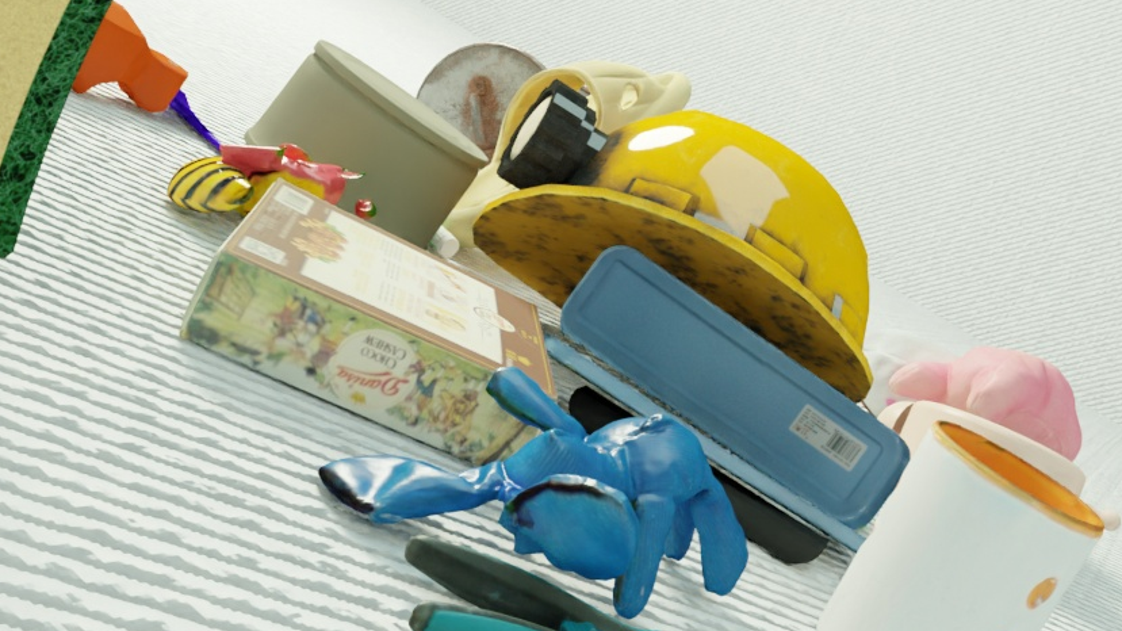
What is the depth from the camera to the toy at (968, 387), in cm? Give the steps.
Edge pixels: (873, 355), (1078, 418)
Physical size across the line of sight ~ 17.9 cm
Apparent size = sqrt((1078 - 873)**2 + (418 - 355)**2) = 214 px
Focal length ~ 1240 px
Distance = focal length * physical size / apparent size = 1240 * 17.9 / 214 = 103.7 cm
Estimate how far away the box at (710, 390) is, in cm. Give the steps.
Edge pixels: (572, 290), (883, 503)
Physical size across the line of sight ~ 19.4 cm
Apparent size = sqrt((883 - 572)**2 + (503 - 290)**2) = 377 px
Distance = focal length * physical size / apparent size = 1240 * 19.4 / 377 = 63.8 cm
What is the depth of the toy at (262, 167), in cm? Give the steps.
Edge pixels: (171, 177), (361, 177)
Physical size across the line of sight ~ 9.8 cm
Apparent size = 361 - 171 = 190 px
Distance = focal length * physical size / apparent size = 1240 * 9.8 / 190 = 64.0 cm
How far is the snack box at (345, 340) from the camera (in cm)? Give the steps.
Edge pixels: (228, 237), (554, 392)
Physical size across the line of sight ~ 16.1 cm
Apparent size = sqrt((554 - 228)**2 + (392 - 237)**2) = 361 px
Distance = focal length * physical size / apparent size = 1240 * 16.1 / 361 = 55.3 cm
